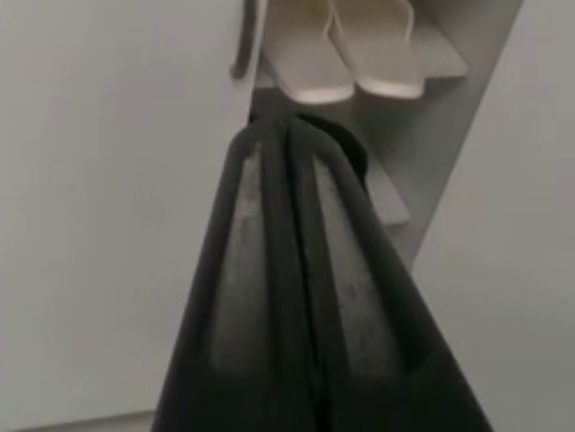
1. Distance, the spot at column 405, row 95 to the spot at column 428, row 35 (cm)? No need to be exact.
Looks like 15 centimetres.
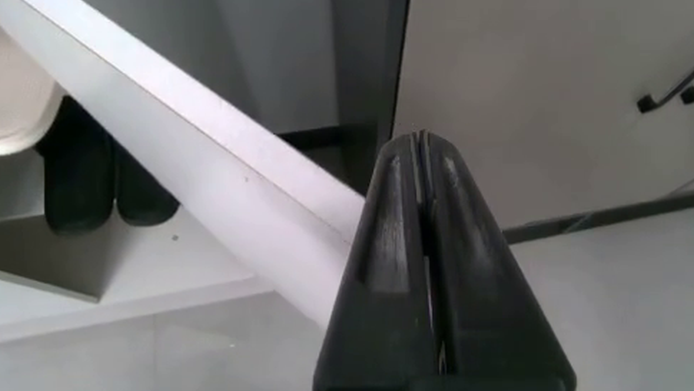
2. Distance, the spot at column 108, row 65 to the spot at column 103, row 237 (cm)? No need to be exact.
Looks like 78 centimetres.
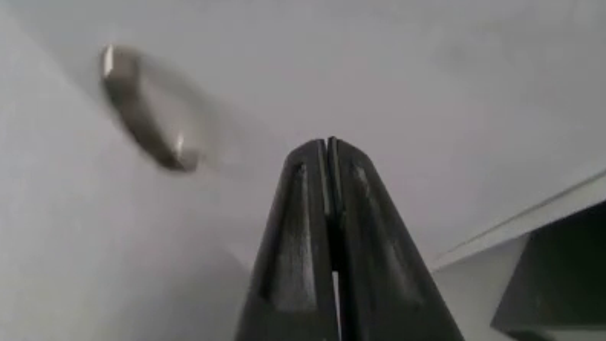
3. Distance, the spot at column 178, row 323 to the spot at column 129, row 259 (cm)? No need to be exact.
Looks like 16 centimetres.
